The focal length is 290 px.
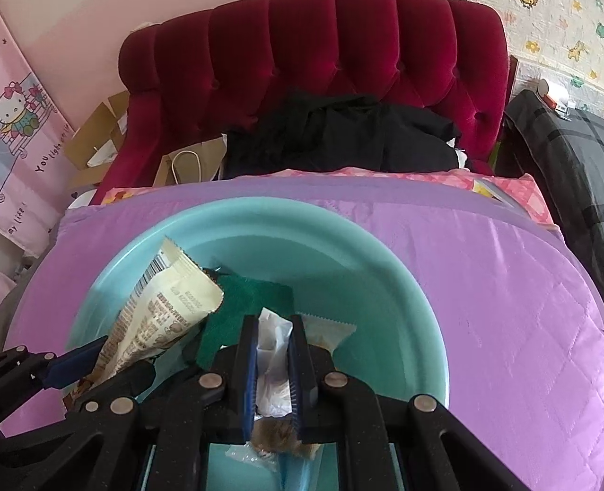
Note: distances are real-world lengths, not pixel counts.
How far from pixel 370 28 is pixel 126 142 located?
82.0cm

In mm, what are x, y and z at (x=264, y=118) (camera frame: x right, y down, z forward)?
(-97, -347, 740)

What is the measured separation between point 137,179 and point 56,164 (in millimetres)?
688

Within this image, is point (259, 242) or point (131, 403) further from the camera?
point (259, 242)

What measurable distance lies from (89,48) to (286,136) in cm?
95.6

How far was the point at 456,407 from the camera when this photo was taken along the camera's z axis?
0.635 feet

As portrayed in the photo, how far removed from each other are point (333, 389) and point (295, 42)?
832mm

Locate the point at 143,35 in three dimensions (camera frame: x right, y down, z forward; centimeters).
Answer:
(-49.1, -69.1, 65.3)

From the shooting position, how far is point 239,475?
183 mm

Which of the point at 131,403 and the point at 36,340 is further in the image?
the point at 36,340

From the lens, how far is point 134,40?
653 mm

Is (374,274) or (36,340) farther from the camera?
(36,340)

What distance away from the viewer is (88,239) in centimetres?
33.0

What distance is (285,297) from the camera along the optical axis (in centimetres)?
20.7

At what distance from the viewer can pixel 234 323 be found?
0.181 meters

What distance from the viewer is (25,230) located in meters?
0.775

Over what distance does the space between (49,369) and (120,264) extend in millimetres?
109

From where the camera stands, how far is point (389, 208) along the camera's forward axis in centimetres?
30.6

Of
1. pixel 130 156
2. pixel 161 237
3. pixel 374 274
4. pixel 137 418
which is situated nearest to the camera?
pixel 137 418

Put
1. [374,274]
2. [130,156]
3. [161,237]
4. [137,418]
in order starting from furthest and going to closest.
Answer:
[130,156]
[161,237]
[374,274]
[137,418]

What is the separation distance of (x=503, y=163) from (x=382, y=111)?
683mm

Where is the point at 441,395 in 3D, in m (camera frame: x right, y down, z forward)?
(0.078, 0.080, 0.130)

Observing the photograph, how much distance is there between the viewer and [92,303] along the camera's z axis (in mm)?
185
